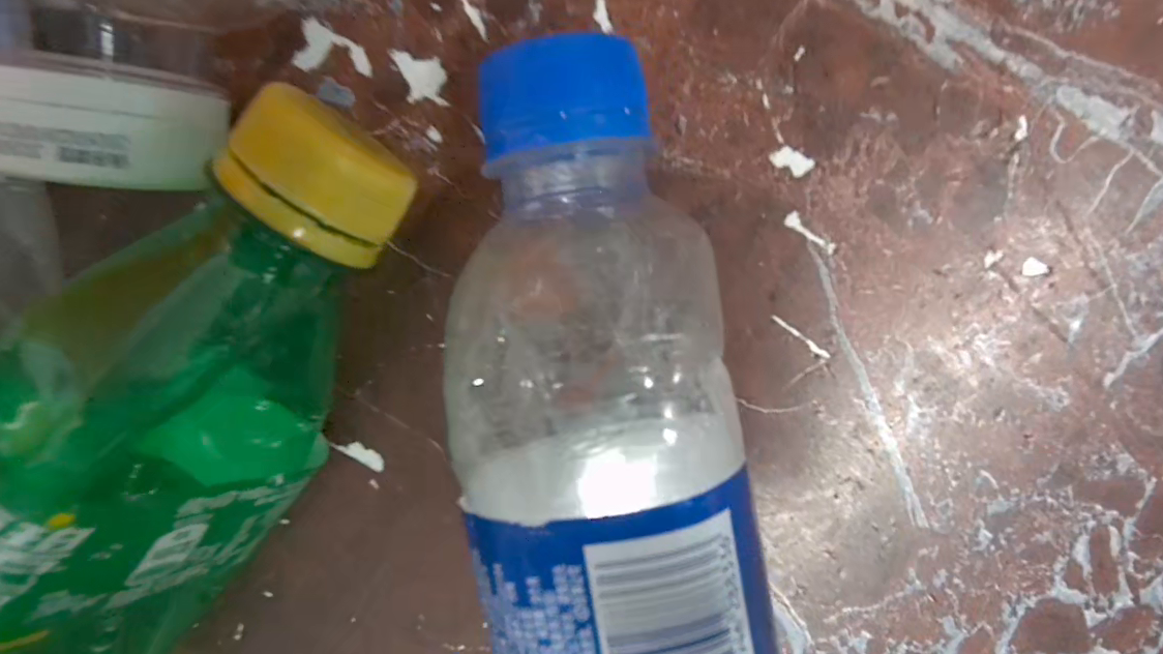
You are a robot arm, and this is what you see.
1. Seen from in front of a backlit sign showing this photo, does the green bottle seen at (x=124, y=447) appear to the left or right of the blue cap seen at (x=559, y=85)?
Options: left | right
left
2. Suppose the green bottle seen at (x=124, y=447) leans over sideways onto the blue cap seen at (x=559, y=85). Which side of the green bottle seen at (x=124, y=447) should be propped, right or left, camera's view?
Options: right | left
right
